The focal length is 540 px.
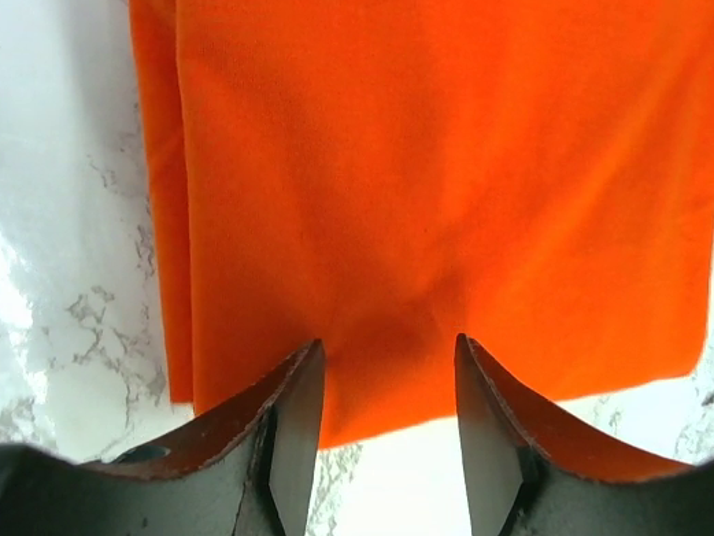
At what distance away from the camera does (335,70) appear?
5.76 inches

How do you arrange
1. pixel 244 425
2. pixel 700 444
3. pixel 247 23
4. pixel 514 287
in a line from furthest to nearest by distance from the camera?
pixel 700 444 → pixel 514 287 → pixel 247 23 → pixel 244 425

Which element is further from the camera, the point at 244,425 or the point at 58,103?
the point at 58,103

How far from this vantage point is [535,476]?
0.067 meters

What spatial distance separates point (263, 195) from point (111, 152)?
0.145ft

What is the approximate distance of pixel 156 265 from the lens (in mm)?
163

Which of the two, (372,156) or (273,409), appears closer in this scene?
(273,409)

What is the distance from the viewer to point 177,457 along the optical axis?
0.072m

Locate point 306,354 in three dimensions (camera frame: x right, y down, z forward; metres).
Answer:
(-0.012, 0.021, 0.130)

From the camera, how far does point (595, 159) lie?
0.184 meters

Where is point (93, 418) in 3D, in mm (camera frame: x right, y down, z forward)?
(-80, 46, 166)

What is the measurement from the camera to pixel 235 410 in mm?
95

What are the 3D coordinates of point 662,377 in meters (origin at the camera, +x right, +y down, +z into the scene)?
(0.132, 0.048, 0.222)

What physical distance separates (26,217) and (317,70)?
86 millimetres

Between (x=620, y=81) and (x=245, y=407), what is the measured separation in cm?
16.7

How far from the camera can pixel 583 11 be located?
0.171m

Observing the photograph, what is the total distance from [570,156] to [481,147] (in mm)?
36

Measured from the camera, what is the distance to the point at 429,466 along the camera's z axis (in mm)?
224

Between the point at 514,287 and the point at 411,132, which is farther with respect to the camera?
the point at 514,287

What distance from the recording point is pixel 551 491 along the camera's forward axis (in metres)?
0.059

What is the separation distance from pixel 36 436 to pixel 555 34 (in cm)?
20.0

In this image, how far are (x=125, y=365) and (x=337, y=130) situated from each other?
95 mm

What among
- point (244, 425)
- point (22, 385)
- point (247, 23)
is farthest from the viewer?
point (22, 385)
